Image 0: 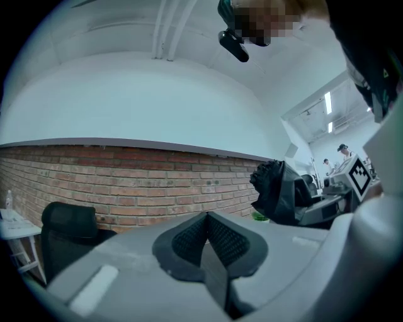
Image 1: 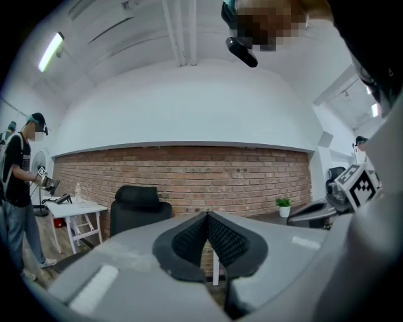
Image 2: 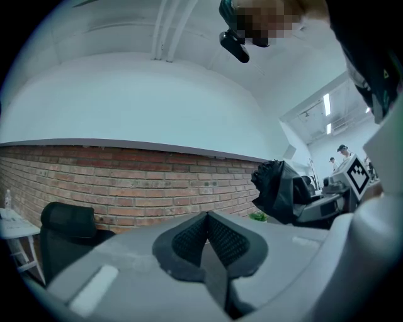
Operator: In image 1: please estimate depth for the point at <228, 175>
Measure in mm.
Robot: 828 millimetres
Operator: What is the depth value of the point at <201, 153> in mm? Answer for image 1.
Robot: 871 millimetres
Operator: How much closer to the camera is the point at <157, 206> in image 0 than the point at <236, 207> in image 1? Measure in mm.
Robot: 248 millimetres
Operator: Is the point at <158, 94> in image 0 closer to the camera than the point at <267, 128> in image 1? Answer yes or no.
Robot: Yes
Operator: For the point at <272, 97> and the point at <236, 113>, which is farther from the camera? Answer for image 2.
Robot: The point at <272, 97>
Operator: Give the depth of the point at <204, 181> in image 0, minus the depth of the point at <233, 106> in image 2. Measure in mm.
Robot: -332 millimetres
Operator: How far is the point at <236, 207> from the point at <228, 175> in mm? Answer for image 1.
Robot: 296 millimetres
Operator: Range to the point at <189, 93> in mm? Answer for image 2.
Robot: 764 millimetres
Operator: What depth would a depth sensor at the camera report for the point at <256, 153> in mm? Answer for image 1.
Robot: 882 millimetres
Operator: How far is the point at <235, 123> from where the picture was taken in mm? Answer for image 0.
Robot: 855 millimetres
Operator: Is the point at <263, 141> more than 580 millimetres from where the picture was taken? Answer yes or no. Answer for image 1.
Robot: Yes
